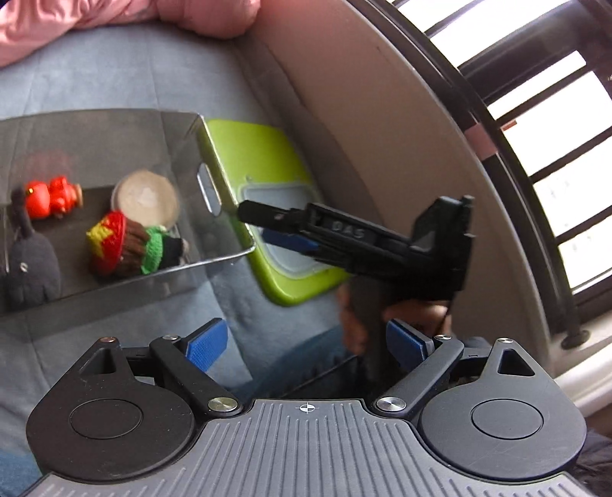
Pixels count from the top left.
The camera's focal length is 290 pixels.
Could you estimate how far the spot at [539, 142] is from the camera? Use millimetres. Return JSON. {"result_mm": 408}
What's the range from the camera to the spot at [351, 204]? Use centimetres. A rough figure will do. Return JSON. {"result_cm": 63}
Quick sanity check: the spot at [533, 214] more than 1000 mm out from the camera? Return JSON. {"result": false}
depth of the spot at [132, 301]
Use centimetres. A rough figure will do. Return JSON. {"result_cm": 29}
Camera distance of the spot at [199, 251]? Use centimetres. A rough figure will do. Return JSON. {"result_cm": 41}
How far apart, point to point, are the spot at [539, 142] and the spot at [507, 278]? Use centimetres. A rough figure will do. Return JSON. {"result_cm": 29}
